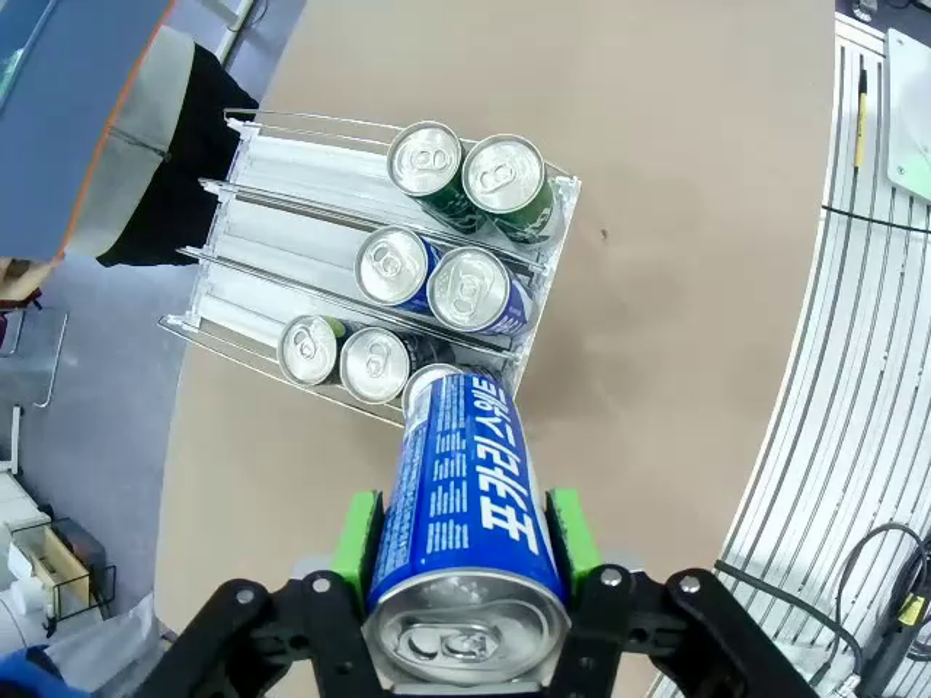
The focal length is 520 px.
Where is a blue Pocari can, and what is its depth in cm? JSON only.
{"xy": [467, 595], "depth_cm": 10.2}
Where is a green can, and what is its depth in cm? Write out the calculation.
Location: (425, 153)
Opposite edges: (418, 201), (464, 156)
Size in pixels = √((464 - 418)² + (201 - 156)²) = 64 px
Real size ≈ 4.1 cm
Distance from the camera = focal length · real size / size in pixels = 520 · 4.1 / 64 = 33.3 cm
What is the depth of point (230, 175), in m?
0.53
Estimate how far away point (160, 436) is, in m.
1.68
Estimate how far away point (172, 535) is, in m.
0.56
